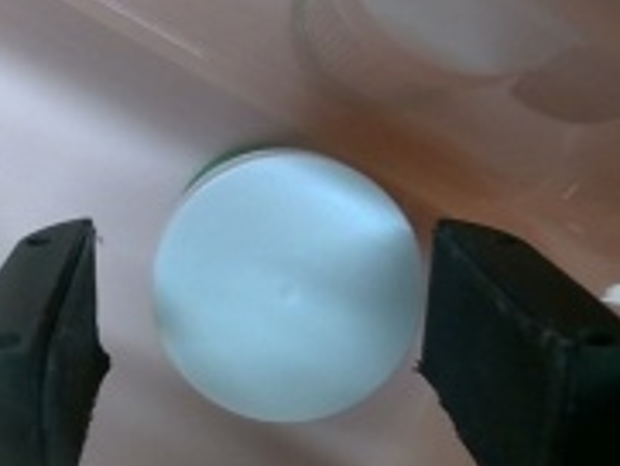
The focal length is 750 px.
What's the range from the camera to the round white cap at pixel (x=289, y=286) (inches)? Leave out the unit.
4.3
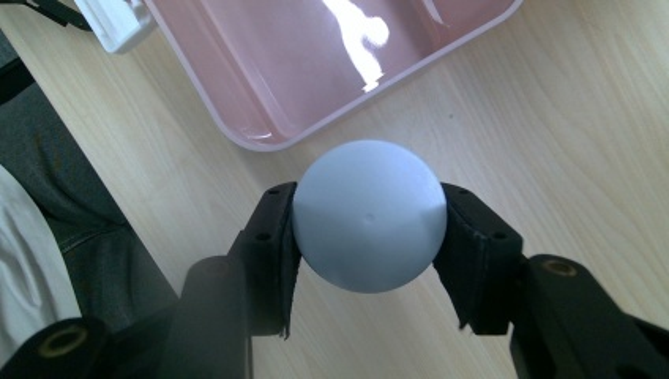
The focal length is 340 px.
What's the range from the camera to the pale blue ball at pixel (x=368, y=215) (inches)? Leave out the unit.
3.3
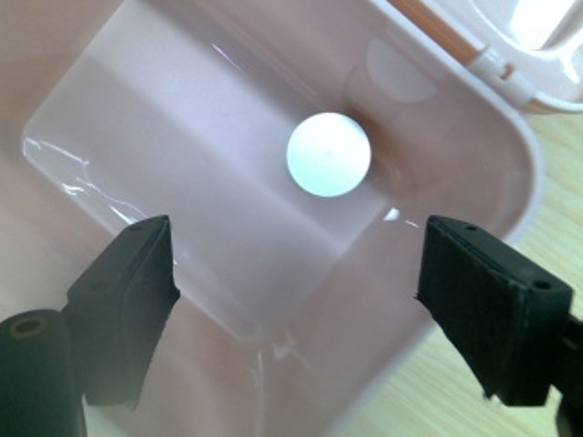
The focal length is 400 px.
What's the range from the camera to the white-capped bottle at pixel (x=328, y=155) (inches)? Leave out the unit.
7.5
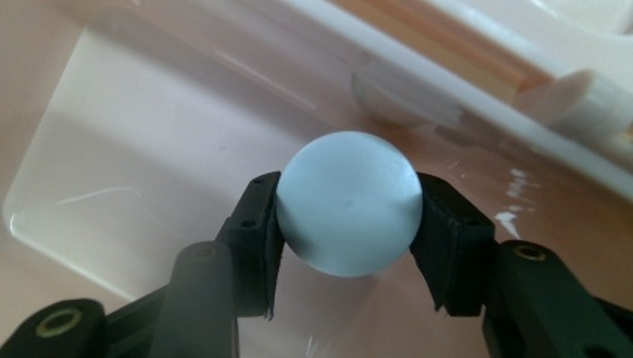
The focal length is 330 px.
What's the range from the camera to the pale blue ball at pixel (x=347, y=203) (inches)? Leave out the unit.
3.4
